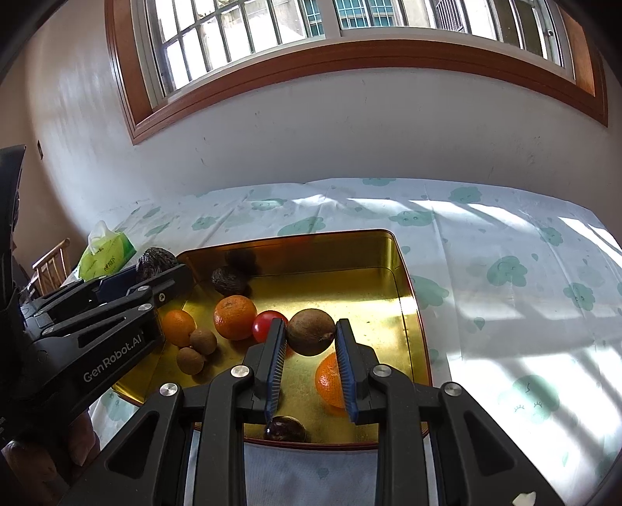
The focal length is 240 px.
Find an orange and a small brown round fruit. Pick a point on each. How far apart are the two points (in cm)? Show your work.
Orange: at (236, 311), depth ≈ 19.3 cm
Small brown round fruit: at (310, 327), depth ≈ 10.9 cm
Offset in the image plane ≈ 6.3 cm
Depth offset = 19.3 - 10.9 = 8.4 cm
Straight-line distance = √(offset in the image plane² + depth offset²) = √(6.3² + 8.4²) = 10.5 cm
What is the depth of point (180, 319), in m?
0.20
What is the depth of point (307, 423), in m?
0.14
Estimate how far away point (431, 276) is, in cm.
22.0
